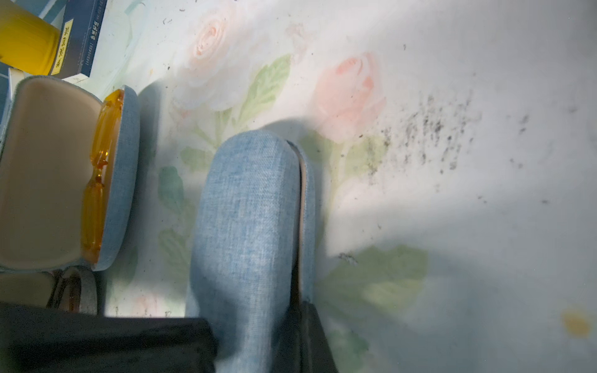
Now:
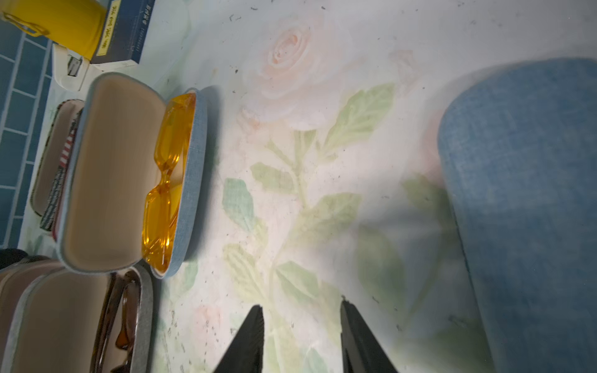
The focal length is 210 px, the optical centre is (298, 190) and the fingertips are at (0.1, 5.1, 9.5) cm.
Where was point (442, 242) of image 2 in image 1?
[332, 186]
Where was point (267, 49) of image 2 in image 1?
[193, 43]
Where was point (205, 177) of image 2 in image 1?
[142, 169]
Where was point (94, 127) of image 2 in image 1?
[21, 127]
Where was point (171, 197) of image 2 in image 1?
[103, 190]
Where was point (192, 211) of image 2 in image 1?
[124, 201]
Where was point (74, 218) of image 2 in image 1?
[2, 219]
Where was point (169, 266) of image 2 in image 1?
[100, 255]
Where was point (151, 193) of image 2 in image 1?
[86, 190]
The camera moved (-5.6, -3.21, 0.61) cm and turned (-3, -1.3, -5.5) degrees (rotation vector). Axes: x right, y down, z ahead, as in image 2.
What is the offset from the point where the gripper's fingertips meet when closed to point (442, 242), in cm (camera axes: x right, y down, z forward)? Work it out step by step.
Same point in image 1: (332, 186)
Lens distortion: small
Corrected for the turn = (332, 186) rotated by (3, 1.3, 5.5) degrees = (338, 178)
Shift in x = 338 - 442 = -104 px
Pixels from centre = 338 - 298 = 40 px
Depth = (focal length * move right - pixels from centre * move ahead) / shift = (210 * (-5.6) - 40 * 0.61) / (-104) = (-1176 - 24.4) / (-104) = -1200.4 / (-104) = 11.5 cm
Right of the camera ~ 7.9 cm
Down from the camera ~ 2.6 cm
Offset = (right, down, depth) - fingertips = (7.9, 2.6, 11.5) - (0.1, 5.1, 9.5) = (7.8, -2.5, 2.0) cm
Would closing now pinch that exact spot? no
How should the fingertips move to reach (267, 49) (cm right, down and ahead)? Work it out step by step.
Same point in image 1: (193, 43)
Lens distortion: small
Corrected for the turn = (193, 43) rotated by (3, 1.3, 5.5) degrees = (210, 18)
Shift in x = 210 - 267 = -57 px
Pixels from centre = 210 - 298 = -88 px
Depth = (focal length * move right - pixels from centre * move ahead) / shift = (210 * (-5.6) - (-88) * 0.61) / (-57) = (-1176 - (-53.68)) / (-57) = -1122.32 / (-57) = 19.7 cm
Right of the camera ~ -2.9 cm
Down from the camera ~ -12.4 cm
Offset = (right, down, depth) - fingertips = (-2.9, -12.4, 19.7) - (0.1, 5.1, 9.5) = (-3.0, -17.5, 10.2) cm
Would closing now pinch that exact spot? no
